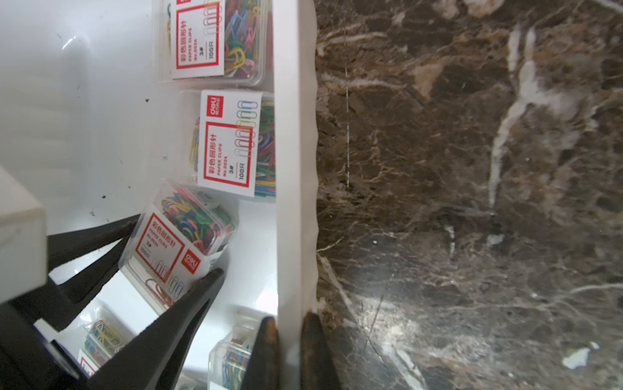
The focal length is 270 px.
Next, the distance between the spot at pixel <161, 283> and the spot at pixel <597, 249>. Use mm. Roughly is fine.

209 mm

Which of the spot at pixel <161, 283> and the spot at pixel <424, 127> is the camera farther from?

the spot at pixel <161, 283>

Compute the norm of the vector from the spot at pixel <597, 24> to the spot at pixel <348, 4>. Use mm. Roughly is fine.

99 mm

